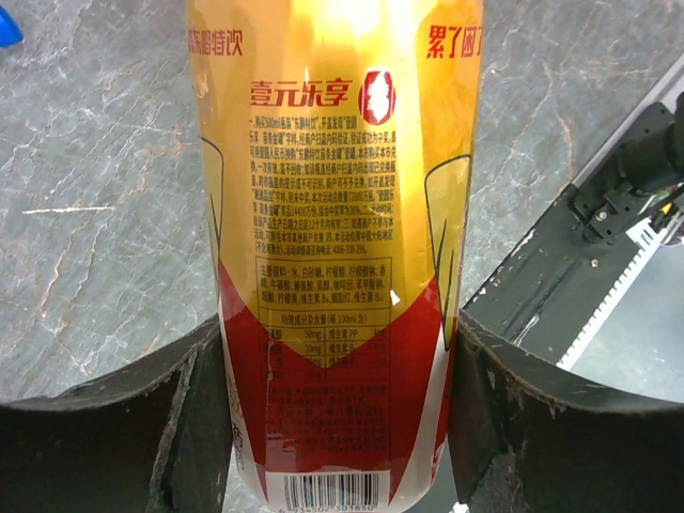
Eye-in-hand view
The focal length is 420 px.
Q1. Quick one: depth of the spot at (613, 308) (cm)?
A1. 46.0 centimetres

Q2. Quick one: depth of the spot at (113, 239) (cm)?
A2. 35.5 centimetres

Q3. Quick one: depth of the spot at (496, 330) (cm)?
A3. 42.4 centimetres

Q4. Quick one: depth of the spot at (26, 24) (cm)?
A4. 36.3 centimetres

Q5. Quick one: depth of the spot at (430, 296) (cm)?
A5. 9.6 centimetres

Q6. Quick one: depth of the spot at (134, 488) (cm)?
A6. 6.9 centimetres

